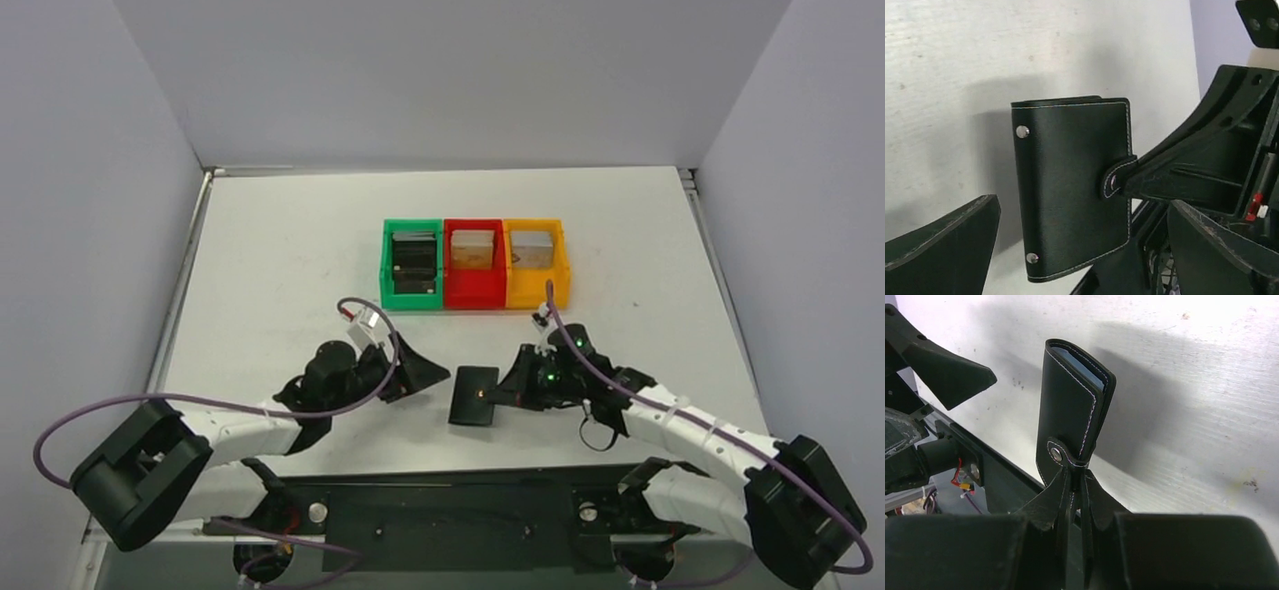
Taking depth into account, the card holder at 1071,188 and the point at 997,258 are 0.07 m apart.
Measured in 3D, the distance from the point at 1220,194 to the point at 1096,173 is 0.09 m.
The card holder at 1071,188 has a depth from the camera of 0.21 m.
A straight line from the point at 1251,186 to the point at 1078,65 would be 0.17 m long.
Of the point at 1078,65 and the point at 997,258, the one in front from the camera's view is the point at 997,258.
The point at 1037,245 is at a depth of 0.20 m.
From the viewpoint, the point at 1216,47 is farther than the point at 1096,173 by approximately 0.46 m.
